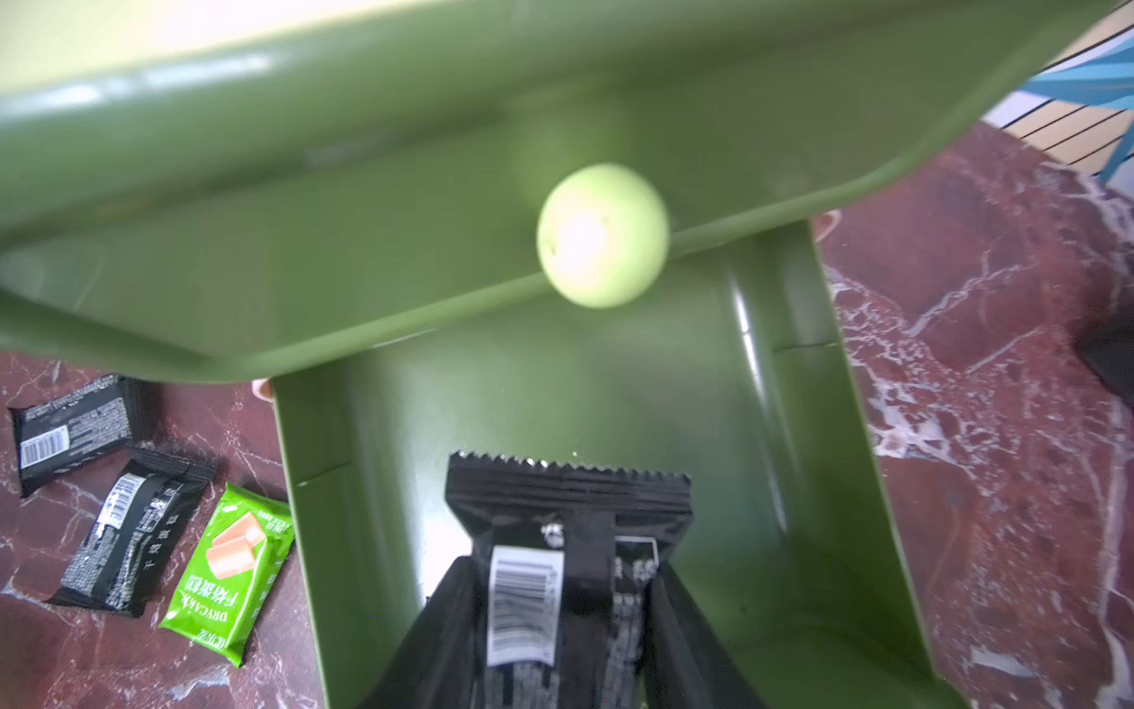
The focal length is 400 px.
Which would less easily pass through a narrow gap, the black packet located at x=112, y=574 or the round pale green knob?
the black packet
Which side edge of the image is the round pale green knob not nearer to than the black packet located at x=112, y=574, right or left?
left
In this frame rotated by 180 degrees, is the black packet located at x=112, y=574 to the right or left of the round pale green knob?
right
With a close-up lens at one fixed working distance, which of the round pale green knob or the black packet located at x=112, y=574 would take less scanning to image completely?
the round pale green knob
In pixel coordinates with the origin at the top-left and y increasing downward, which has the smaller y value: the black packet located at x=112, y=574 or the round pale green knob?
the round pale green knob
If depth keying removed only the more distant of the round pale green knob and the black packet located at x=112, y=574, would the black packet located at x=112, y=574 disappear from the picture?
yes
